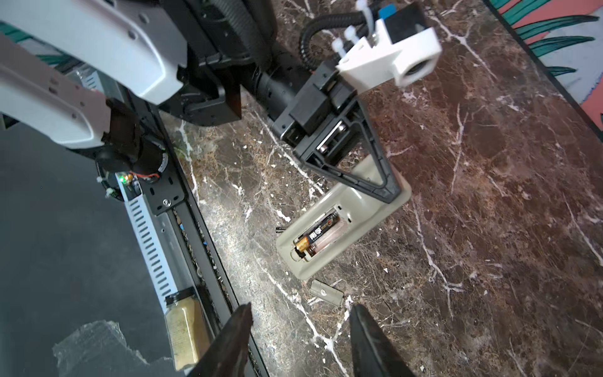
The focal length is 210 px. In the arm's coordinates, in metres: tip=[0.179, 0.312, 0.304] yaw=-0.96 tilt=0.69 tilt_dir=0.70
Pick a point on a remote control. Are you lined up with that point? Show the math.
Remote control: pixel (359, 202)
Going straight down, the gripper lands at: (305, 278)
Gap right in the picture ≈ 0.048 m
Gap up in the picture ≈ 0.064 m
Picture right, in the arm's axes = (cos(yaw), sin(yaw)) = (cos(-0.96), sin(-0.96)) = (0.574, -0.819)
Picture up, in the arm's axes = (-sin(yaw), cos(yaw)) = (0.819, 0.574)
Move = gap right · picture right + gap up · picture up = 0.048 · (0.574, -0.819) + 0.064 · (0.819, 0.574) = (0.080, -0.003) m
Target = tip + move = (0.179, 0.312) + (0.080, -0.003) = (0.259, 0.309) m
Distance to move = √(0.080² + (-0.003)²) = 0.080 m
Lined up (within 0.02 m)? 0.080 ≥ 0.02, so no
